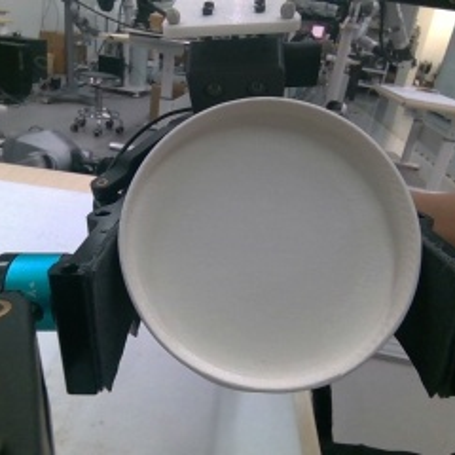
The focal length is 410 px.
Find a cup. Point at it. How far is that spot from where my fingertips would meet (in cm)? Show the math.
Where the fingertips would meet: pixel (253, 254), depth ~ 11.4 cm
Cup: pixel (270, 243), depth ~ 7.7 cm
Ahead = object depth - fingertip depth = 7.7 - 11.4 = -3.7 cm
Right of the fingertips ~ 0.0 cm
Down from the fingertips ~ -0.4 cm
Distance = sqrt(ahead**2 + right**2 + down**2) = sqrt((-3.7)**2 + 0.0**2 + (-0.4)**2) = 3.7 cm
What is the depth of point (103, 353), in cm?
7.7
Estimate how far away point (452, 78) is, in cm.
436.5
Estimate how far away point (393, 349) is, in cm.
124.9
